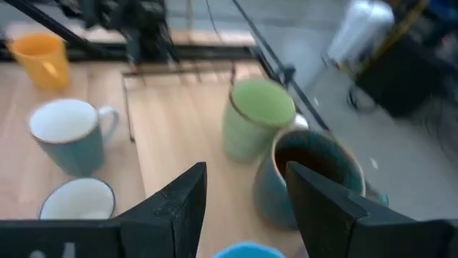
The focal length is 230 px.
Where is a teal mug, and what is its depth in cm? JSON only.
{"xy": [64, 122], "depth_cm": 36.1}
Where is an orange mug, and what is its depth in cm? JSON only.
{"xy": [37, 49], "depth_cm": 50.5}
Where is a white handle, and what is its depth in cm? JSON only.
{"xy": [107, 110], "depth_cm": 41.4}
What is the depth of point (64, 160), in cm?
37.8
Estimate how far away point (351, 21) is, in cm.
240.2
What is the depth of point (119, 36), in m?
0.72
